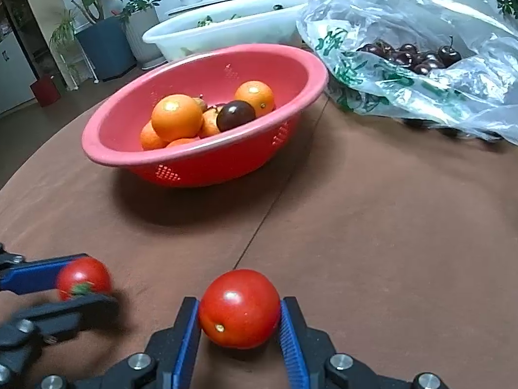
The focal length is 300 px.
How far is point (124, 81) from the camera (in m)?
2.085
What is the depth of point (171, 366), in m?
0.072
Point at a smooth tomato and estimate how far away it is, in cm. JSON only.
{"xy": [239, 315], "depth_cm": 10.5}
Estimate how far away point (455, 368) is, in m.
0.100
